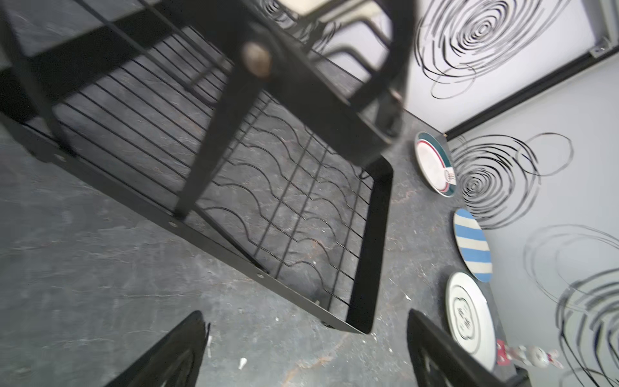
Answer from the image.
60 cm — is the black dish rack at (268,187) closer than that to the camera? yes
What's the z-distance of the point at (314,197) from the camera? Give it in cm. 37.7 cm
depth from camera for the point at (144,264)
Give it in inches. 8.9 in
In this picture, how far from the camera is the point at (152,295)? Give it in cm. 22.1 cm
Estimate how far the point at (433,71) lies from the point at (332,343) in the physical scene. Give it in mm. 707 mm
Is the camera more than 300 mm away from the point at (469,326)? yes
